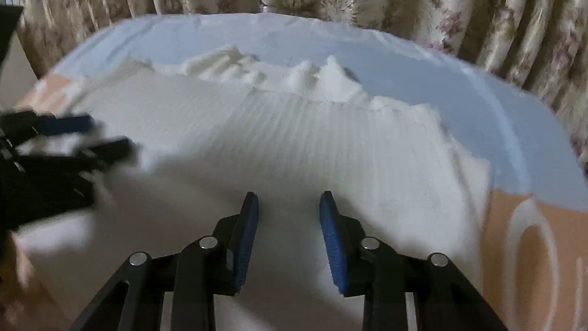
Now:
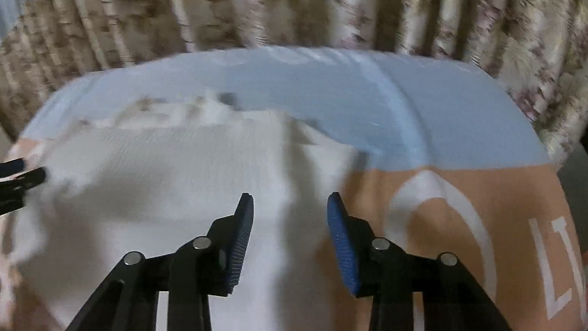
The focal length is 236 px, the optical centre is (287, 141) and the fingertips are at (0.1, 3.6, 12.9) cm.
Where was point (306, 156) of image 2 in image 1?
[461, 164]
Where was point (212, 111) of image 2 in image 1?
[342, 87]
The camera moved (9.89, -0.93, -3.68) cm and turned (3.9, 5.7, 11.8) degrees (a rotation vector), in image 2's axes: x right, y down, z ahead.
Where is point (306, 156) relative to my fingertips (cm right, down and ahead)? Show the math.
Match in image 1: (461, 164)
Lens distortion: too large to triangulate
Depth by eye: about 18.9 cm
Right of the camera = (x - centre x) * depth / focal length = (306 - 287) * 18.9 / 236 = 1.5 cm
Down from the camera = (y - centre y) * depth / focal length = (156 - 141) * 18.9 / 236 = 1.2 cm
From the fingertips = (right, down, depth) - fingertips = (1.5, 1.2, 18.9) - (0.1, 3.6, 12.9) = (1.4, -2.4, 6.0) cm
Is that point where the fingertips would close? no
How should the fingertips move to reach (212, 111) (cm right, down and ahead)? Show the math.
Match in image 1: (342, 87)
Lens distortion: small
With the camera's turn undone = (342, 87) rotated by (-3.9, -5.7, -11.8) degrees = (307, 97)
Parallax in x = 307 - 212 = 95 px
Pixels from centre = 307 - 287 = 20 px
Depth = (focal length * move right - pixels from centre * move ahead) / parallax = (236 * 9.89 - 20 * (-3.68)) / 95 = (2334.04 - (-73.6)) / 95 = 2407.64 / 95 = 25.3 cm
Right of the camera: about -8.4 cm
Down from the camera: about -3.4 cm
From the fingertips = (right, down, depth) - fingertips = (-8.4, -3.4, 25.3) - (0.1, 3.6, 12.9) = (-8.5, -7.0, 12.4) cm
Is that point where the fingertips would close? no
